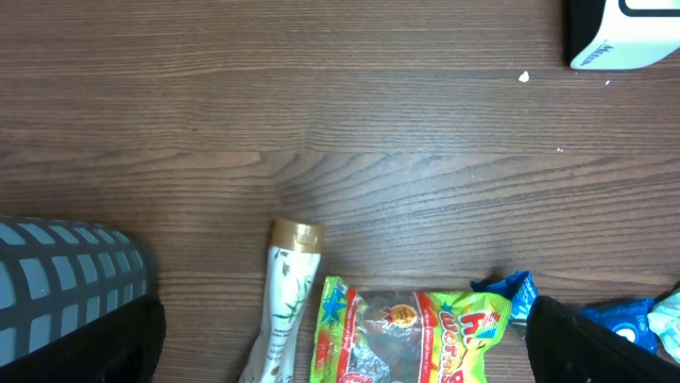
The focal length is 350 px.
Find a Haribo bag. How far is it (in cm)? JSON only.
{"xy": [402, 336], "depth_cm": 30.6}
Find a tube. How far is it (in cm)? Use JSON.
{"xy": [293, 259], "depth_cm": 29.9}
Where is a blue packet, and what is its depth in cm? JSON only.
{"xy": [622, 318], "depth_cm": 31.9}
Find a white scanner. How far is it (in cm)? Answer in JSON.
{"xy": [624, 35], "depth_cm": 31.1}
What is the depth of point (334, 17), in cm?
36.6
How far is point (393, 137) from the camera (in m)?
0.36
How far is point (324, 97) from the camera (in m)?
0.36
